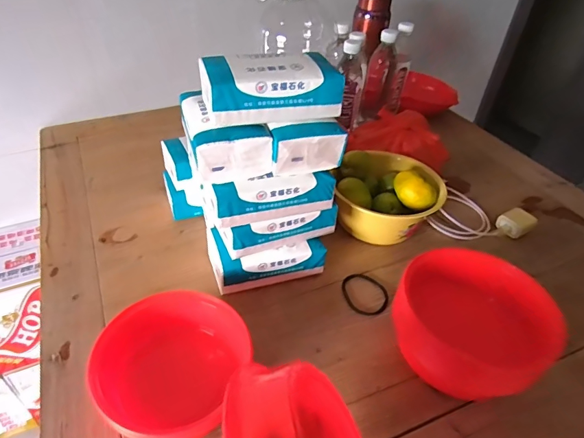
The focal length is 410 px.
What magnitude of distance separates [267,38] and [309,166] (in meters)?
0.38

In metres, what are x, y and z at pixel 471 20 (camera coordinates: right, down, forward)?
(0.736, -0.821, 1.771)

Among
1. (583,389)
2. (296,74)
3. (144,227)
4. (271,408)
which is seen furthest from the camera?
(144,227)

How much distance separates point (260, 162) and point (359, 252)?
263 millimetres

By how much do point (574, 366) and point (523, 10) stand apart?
4.121 feet

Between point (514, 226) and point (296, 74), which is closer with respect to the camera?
point (296, 74)

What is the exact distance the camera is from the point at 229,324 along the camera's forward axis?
1.560 feet

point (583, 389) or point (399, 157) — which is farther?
point (399, 157)

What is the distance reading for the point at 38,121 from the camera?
0.98m

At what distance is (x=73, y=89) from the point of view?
982mm

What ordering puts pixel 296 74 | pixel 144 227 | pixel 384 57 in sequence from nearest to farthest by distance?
pixel 296 74, pixel 144 227, pixel 384 57

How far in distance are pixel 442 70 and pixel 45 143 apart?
184.6 cm

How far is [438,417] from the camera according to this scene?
0.47 metres

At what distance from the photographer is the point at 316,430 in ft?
1.00

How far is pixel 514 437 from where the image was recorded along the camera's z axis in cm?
48.3

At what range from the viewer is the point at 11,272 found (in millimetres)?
914

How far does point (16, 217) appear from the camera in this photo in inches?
40.59

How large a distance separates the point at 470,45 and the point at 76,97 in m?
1.64

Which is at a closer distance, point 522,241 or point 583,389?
point 583,389

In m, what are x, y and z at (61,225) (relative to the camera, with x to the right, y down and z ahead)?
(-0.395, 0.011, 0.670)

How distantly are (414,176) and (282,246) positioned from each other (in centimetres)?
24.0

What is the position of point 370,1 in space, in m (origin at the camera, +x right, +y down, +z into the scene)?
(0.158, -0.447, 0.858)

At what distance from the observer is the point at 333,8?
6.203ft
